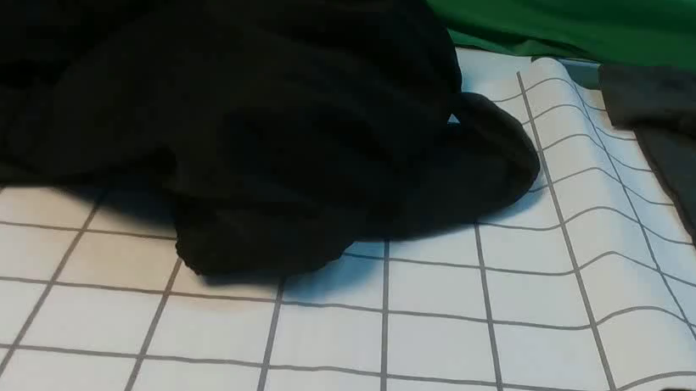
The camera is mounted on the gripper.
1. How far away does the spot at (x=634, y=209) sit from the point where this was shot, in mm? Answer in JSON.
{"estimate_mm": 427}
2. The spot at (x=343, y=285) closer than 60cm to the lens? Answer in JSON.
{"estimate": true}
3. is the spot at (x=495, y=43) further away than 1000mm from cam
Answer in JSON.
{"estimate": false}
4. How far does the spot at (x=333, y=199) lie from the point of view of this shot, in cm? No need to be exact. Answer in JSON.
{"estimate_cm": 35}
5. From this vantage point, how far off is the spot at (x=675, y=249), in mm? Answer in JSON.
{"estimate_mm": 398}
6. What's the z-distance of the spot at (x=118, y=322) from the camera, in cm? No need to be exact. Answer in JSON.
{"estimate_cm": 33}
